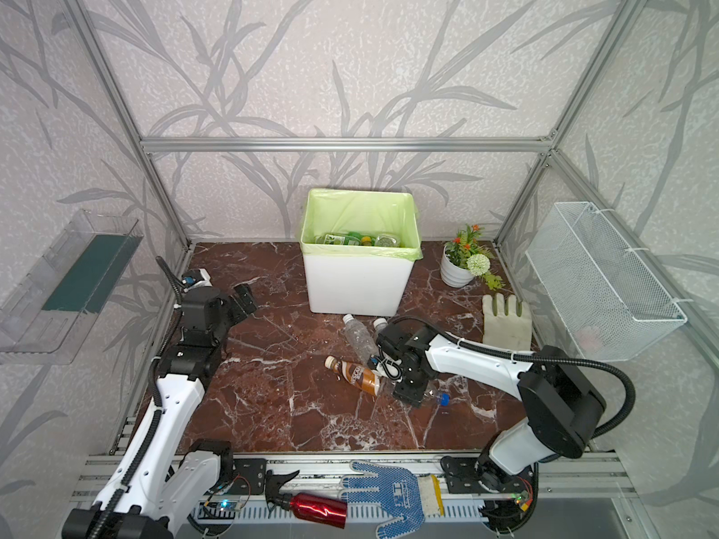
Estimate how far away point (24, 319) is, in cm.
62.4
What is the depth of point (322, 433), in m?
0.81
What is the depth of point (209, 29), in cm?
77.3
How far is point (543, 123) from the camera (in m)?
0.95
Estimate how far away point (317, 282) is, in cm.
89.7
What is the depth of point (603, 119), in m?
0.82
